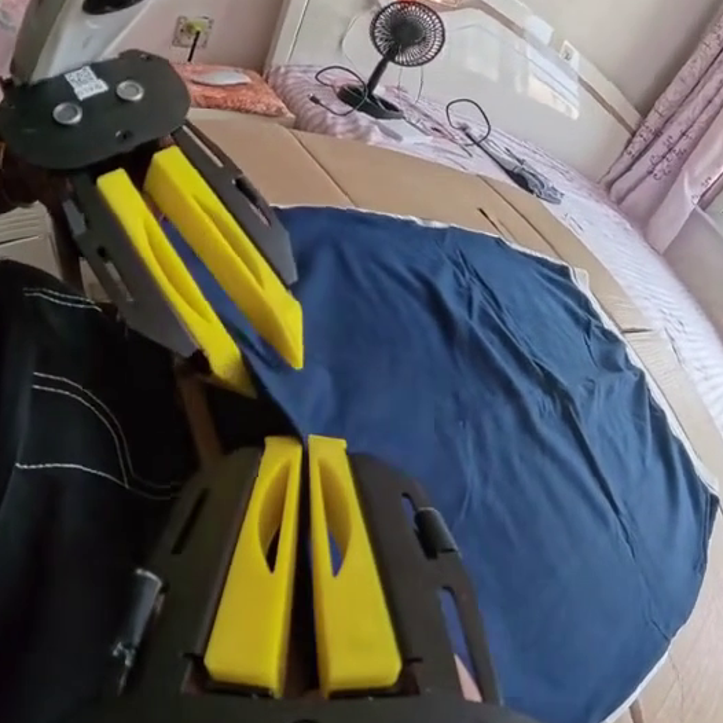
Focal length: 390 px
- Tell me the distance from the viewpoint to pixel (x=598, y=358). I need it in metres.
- 0.664 metres
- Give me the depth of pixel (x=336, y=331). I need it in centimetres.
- 42.3 centimetres
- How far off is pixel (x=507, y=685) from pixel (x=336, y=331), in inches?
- 15.1 inches
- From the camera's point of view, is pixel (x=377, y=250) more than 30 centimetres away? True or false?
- True
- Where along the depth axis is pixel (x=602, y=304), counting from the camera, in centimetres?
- 91.3 centimetres
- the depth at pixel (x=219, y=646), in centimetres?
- 5.1 centimetres
